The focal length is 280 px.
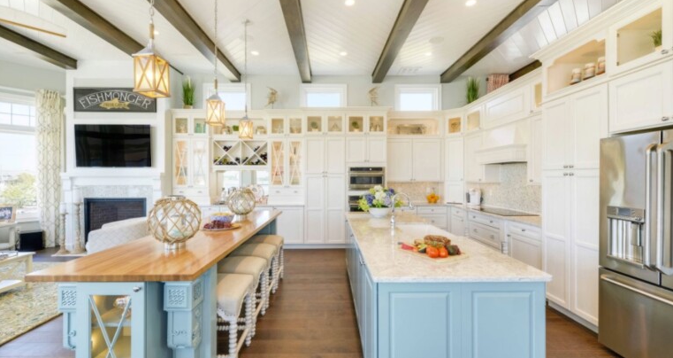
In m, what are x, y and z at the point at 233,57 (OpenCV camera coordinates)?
(-1.81, -2.12, 4.87)

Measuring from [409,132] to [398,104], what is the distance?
64cm

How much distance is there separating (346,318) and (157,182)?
172 inches

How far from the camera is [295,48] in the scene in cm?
418

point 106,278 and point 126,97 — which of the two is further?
point 126,97

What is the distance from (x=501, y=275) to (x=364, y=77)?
16.8 feet

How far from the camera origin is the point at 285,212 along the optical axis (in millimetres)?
5487

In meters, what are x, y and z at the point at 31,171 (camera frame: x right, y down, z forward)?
(-5.90, -0.15, 5.28)

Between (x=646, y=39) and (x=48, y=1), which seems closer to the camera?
(x=646, y=39)

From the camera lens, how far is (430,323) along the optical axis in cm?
154

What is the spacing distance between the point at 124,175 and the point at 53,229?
1800 mm

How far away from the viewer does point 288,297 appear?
3271mm

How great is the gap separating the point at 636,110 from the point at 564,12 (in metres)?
1.89

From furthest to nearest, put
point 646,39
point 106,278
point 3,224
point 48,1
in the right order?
1. point 3,224
2. point 48,1
3. point 646,39
4. point 106,278

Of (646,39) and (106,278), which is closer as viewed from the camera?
(106,278)

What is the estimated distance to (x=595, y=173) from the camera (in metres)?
2.51

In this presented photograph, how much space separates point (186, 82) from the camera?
18.4ft

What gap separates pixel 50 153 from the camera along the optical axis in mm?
5196

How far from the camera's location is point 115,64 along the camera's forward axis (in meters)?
5.09

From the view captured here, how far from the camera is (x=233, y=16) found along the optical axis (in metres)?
3.64

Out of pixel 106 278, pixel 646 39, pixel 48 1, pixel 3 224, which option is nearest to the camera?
pixel 106 278

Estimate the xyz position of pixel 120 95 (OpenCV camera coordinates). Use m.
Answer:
(-4.02, -1.55, 5.13)

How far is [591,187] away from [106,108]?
712cm
